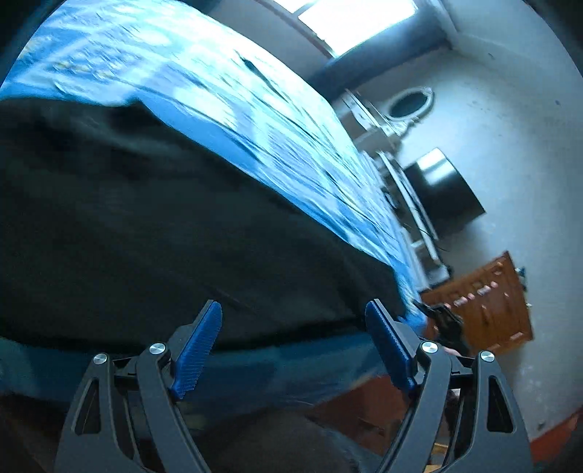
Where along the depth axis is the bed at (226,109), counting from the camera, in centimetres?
Depth: 34.3 centimetres.
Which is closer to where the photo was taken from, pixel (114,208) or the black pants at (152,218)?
pixel (114,208)
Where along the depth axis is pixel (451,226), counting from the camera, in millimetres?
Roughly 1433 millimetres from the viewpoint.
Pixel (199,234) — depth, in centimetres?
Around 19.0 centimetres.
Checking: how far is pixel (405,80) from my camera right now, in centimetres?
Looks like 228.7 centimetres.
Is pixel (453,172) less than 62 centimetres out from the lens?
No
